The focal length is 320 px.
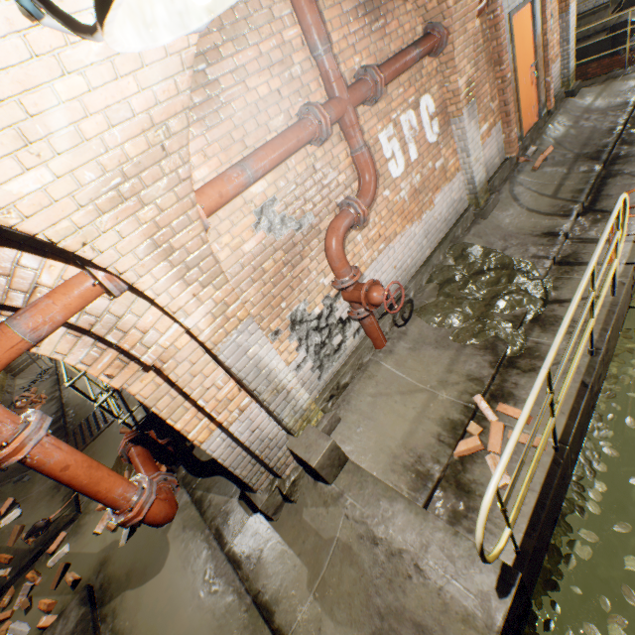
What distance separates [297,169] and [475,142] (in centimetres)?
365

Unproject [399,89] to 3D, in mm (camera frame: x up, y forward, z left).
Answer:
(2944, 4105, -1058)

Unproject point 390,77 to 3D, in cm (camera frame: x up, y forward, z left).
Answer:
(280, 371, -85)

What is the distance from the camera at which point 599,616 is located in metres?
5.05

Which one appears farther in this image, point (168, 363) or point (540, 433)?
point (540, 433)

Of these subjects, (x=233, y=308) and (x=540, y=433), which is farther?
(x=540, y=433)

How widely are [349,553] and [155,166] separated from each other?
3.68 meters

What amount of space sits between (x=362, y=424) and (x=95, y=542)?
4.89m

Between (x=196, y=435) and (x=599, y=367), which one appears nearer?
(x=196, y=435)

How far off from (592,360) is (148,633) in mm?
5938

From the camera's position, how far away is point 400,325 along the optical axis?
4.59 metres

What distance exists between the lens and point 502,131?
6172 millimetres

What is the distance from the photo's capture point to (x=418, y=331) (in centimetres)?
452

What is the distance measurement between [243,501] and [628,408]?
290 inches

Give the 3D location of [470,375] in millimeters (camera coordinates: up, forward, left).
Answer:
(-709, 3881, -1874)

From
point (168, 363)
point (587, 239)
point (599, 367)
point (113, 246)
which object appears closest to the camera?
point (113, 246)

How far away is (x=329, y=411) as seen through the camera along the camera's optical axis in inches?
151

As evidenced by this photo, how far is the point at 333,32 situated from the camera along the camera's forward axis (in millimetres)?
3322

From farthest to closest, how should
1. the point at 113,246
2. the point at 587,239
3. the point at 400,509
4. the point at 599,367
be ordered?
1. the point at 587,239
2. the point at 599,367
3. the point at 400,509
4. the point at 113,246

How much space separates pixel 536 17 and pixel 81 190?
8.80 meters

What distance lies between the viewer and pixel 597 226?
489 centimetres

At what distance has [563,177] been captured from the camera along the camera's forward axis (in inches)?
237

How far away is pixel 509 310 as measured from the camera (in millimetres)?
4316
